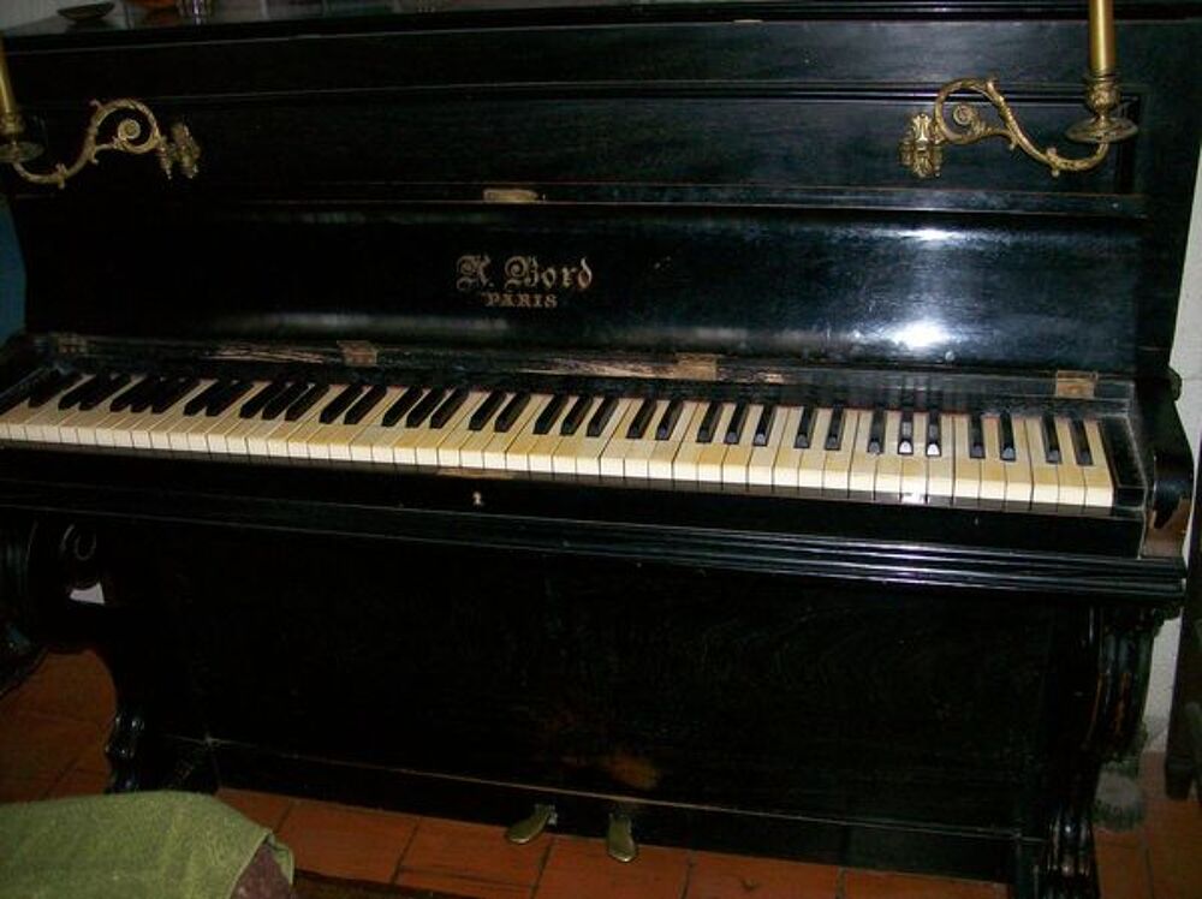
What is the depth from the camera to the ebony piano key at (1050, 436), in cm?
117.1
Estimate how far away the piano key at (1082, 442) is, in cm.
117.2
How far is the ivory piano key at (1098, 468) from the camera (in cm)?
115.3
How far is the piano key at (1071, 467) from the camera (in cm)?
115.8
